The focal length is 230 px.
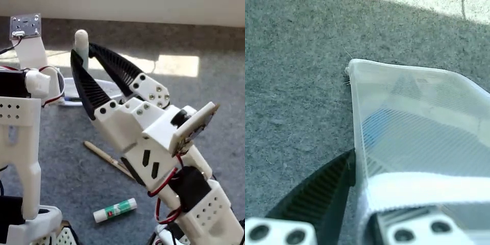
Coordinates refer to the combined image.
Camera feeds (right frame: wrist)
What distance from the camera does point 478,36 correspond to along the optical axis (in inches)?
11.36

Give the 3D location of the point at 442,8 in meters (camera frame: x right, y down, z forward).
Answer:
(0.092, -0.140, 0.286)

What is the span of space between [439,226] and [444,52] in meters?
0.25

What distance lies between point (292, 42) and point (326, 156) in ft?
0.47

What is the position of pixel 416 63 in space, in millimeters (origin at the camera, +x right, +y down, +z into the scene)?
(59, -73, 284)

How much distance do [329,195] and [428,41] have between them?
245 mm

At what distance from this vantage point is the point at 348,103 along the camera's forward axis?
279mm

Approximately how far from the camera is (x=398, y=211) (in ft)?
0.29

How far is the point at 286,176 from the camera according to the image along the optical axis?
0.900 ft

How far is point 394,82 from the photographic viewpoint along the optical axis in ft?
0.84

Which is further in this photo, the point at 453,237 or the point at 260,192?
the point at 260,192

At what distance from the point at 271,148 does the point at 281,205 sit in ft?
0.66

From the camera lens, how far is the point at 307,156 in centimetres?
27.6

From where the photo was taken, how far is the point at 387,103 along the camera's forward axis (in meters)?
0.23

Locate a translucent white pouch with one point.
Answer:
(429, 128)

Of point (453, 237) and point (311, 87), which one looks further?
point (311, 87)

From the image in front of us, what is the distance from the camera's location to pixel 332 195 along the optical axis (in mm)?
100
